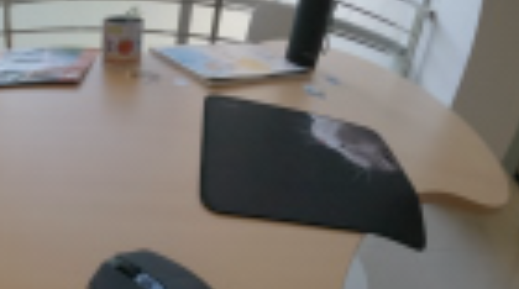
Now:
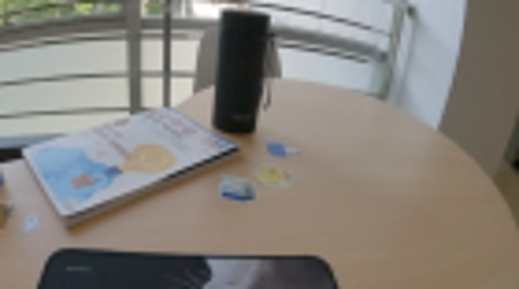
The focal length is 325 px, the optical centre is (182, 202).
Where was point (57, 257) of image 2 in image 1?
[209, 97]
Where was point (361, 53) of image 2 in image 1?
[383, 45]
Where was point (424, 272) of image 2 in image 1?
[436, 159]
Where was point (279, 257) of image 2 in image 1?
[349, 123]
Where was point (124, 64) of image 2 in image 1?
[175, 25]
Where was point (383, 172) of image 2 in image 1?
[404, 109]
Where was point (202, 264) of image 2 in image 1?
[305, 115]
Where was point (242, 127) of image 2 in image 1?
[309, 62]
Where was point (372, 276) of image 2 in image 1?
[404, 148]
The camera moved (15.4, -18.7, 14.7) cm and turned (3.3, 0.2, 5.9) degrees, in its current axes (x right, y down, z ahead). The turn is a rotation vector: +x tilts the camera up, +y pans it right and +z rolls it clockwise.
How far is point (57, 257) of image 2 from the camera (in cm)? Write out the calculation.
In image 1: (209, 97)
Lens distortion: too large to triangulate
Estimated depth ≈ 31.8 cm
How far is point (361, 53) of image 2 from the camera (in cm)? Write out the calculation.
In image 1: (383, 45)
Lens distortion: too large to triangulate
Estimated depth ≈ 157.1 cm
